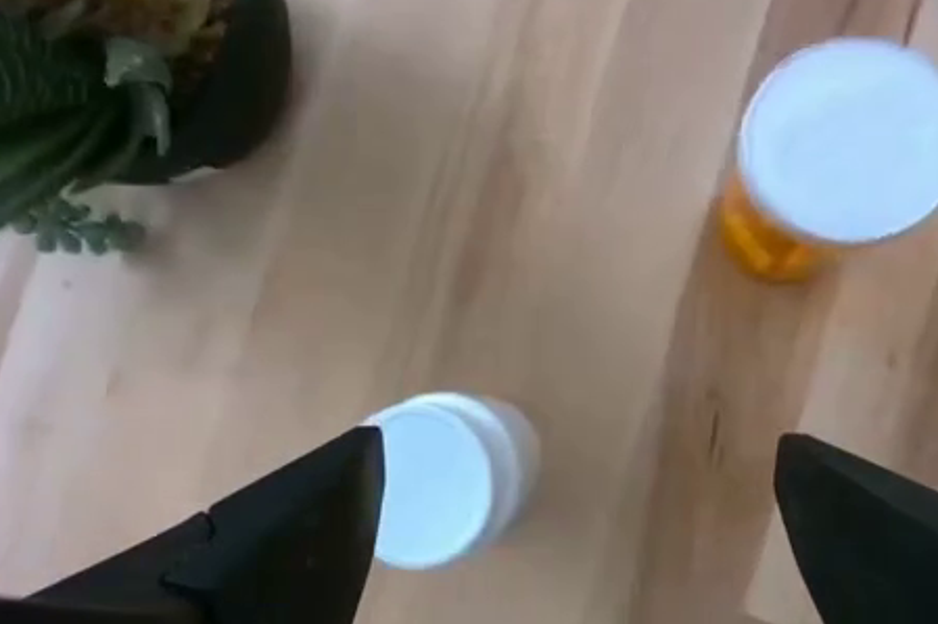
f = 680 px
> how far sideways is the plant @ (19,113) from the tool tip
Options: right 0.121 meters | left 0.121 meters
left 0.121 meters
> Hand frame: the white bottle cap @ (851,134)'s up/down offset from the tool axis?
Options: up 0.050 meters | down 0.050 meters
up 0.050 meters
> Compared with the jaws, is the white bottle cap @ (851,134) on the left or the right?
Options: right | left
right
> How far forward along the tool axis does the plant @ (19,113) sit relative to the gripper's fingertips?
Options: 0.040 meters | 0.057 meters | 0.082 meters | 0.118 meters
0.057 meters
> Tell me the along-axis distance from the gripper's tips to the white bottle cap @ (851,134).
Options: 0.078 meters | 0.052 meters | 0.117 meters
0.052 meters
> In the end effector's frame, what's the up/down move from the current aim to the plant @ (19,113)?
Options: up 0.054 meters | down 0.054 meters
up 0.054 meters
